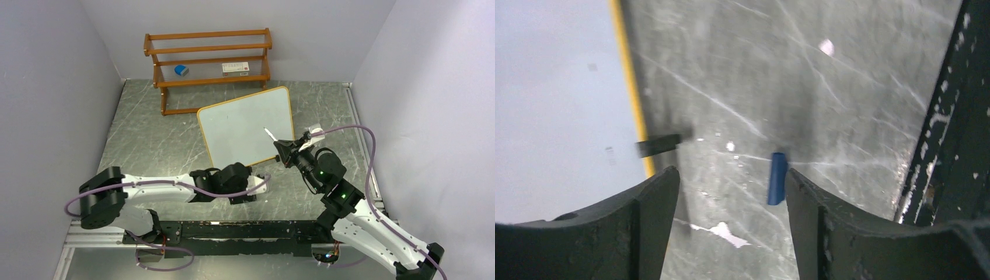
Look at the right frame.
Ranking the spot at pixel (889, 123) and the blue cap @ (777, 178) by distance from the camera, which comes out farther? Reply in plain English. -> Of the spot at pixel (889, 123) and the blue cap @ (777, 178), the more distant from the viewpoint is the blue cap @ (777, 178).
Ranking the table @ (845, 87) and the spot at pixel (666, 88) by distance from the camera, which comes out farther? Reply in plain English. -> Of the table @ (845, 87) and the spot at pixel (666, 88), the more distant from the viewpoint is the spot at pixel (666, 88).
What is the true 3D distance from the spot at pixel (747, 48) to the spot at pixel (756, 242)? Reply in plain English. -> In the real scene, the spot at pixel (747, 48) and the spot at pixel (756, 242) are separated by 16.4 centimetres, point to point.
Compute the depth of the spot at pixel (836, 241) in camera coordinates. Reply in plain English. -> From the lens, the spot at pixel (836, 241) is about 6.7 centimetres away.
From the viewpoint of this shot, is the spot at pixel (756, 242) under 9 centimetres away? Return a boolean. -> False
